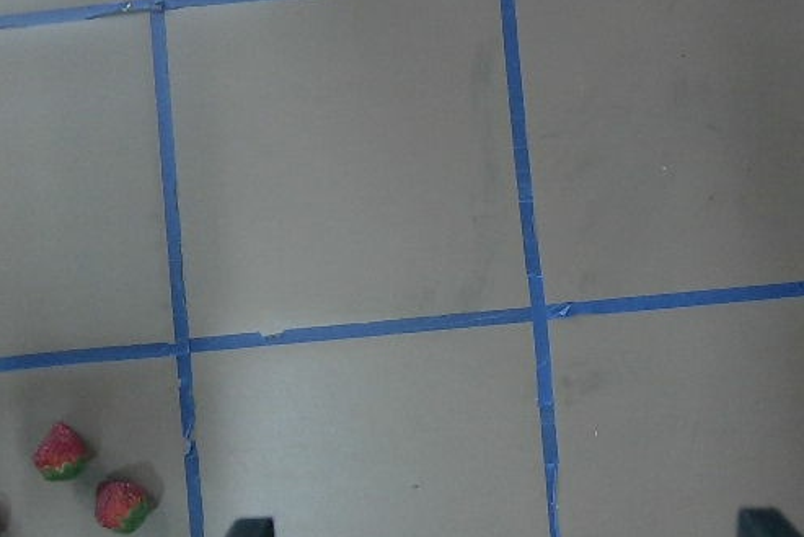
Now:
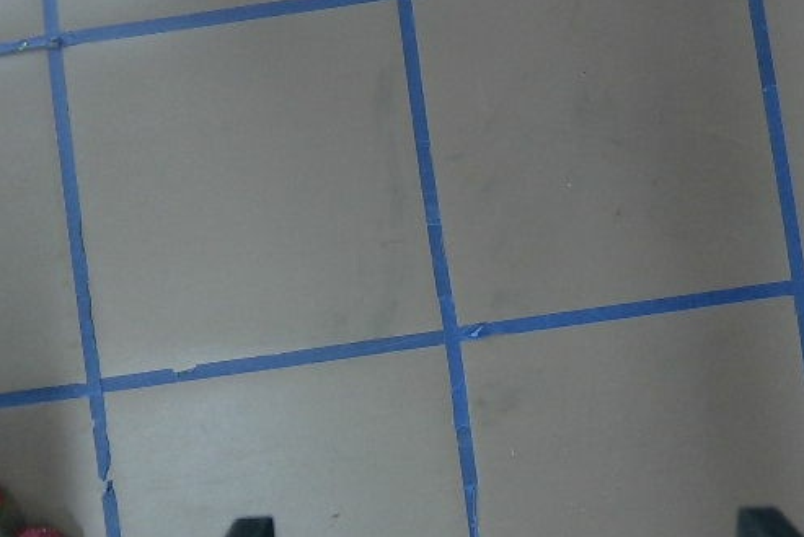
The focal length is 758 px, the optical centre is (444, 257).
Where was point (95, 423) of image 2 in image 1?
[181, 382]
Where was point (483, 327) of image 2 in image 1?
[571, 306]
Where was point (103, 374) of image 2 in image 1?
[191, 334]
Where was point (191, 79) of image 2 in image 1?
[291, 47]
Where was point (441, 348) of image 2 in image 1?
[527, 325]
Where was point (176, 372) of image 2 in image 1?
[264, 336]
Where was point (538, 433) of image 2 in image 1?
[621, 414]
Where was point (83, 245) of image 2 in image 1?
[178, 207]
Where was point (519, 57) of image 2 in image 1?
[618, 39]
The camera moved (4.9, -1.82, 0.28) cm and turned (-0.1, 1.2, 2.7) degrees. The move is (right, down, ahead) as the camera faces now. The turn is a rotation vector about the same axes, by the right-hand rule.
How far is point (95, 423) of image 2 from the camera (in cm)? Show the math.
Match in image 1: (181, 382)
Lens distortion: small
Without the rotation = (181, 382) rotated by (0.1, -1.2, -2.7) degrees = (169, 394)
Disparity in x = 169 - 95 = 74 px
Pixels from centre = 169 - 444 = -275 px
Depth = (focal length · move right - pixels from centre · move ahead) / disparity = (758 · 4.9 - (-275) · 0.28) / 74 = (3714.2 - (-77)) / 74 = 3791.2 / 74 = 51.2 cm
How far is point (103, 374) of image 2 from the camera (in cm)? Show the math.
Match in image 1: (191, 334)
Lens distortion: small
Without the rotation = (191, 334) rotated by (0.1, -1.2, -2.7) degrees = (177, 346)
Disparity in x = 177 - 103 = 74 px
Pixels from centre = 177 - 444 = -267 px
Depth = (focal length · move right - pixels from centre · move ahead) / disparity = (758 · 4.9 - (-267) · 0.28) / 74 = (3714.2 - (-74.76)) / 74 = 3788.96 / 74 = 51.2 cm
